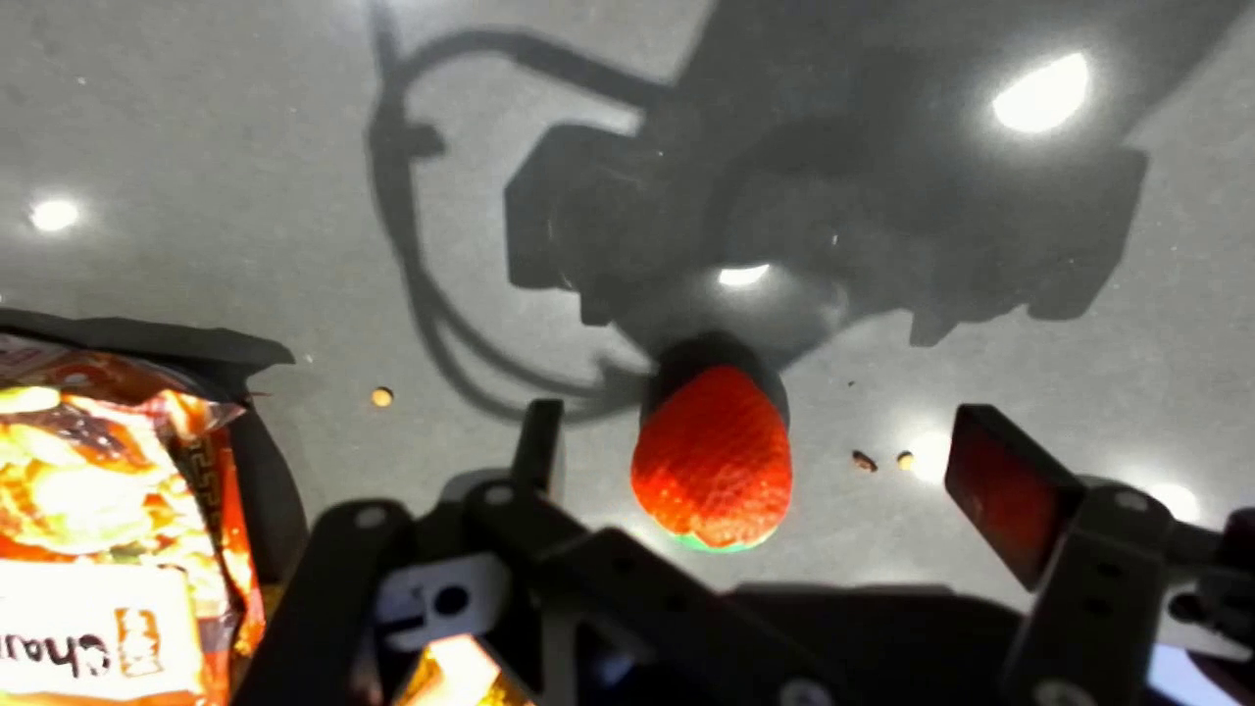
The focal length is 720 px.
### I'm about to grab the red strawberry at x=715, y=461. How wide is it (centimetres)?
Maybe 4.5 centimetres.

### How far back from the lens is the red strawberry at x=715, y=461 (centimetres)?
Approximately 18.4 centimetres.

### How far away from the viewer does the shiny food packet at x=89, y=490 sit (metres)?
It's 0.209 metres away.

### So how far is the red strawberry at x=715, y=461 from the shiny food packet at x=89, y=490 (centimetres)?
Estimated: 18.0 centimetres.

